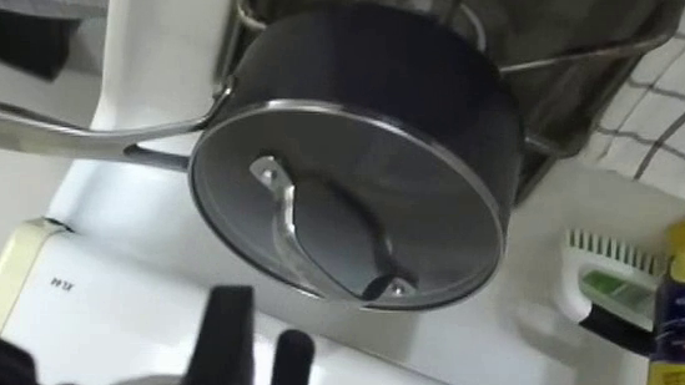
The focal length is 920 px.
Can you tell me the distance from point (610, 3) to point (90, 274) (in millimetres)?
336

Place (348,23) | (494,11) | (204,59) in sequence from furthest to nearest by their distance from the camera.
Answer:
(204,59) > (494,11) > (348,23)

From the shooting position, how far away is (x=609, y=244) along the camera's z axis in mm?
606

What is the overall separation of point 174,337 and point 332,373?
101mm

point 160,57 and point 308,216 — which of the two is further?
point 160,57

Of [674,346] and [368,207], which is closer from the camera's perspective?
[368,207]

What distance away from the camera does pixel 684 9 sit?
455mm

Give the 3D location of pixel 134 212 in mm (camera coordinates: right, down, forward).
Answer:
(-147, 14, 644)

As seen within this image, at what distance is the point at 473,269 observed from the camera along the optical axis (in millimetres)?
473

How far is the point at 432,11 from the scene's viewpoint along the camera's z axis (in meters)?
0.49

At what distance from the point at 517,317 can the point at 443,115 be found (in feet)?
0.96

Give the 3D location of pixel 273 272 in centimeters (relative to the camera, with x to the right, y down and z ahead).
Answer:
(-4.0, 4.6, 52.3)

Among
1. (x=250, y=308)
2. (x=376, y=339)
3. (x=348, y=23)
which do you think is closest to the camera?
(x=250, y=308)

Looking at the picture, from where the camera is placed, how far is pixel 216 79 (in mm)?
576

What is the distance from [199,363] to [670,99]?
0.43 m

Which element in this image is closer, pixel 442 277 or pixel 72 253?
pixel 442 277

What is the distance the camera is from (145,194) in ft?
2.15

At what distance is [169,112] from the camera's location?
0.60m

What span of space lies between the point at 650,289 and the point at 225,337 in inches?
20.42

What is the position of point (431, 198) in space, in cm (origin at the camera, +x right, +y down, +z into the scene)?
(4.2, 0.3, 43.8)

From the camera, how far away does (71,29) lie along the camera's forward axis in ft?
2.77

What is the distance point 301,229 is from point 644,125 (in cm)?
20.8

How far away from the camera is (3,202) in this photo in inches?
31.89
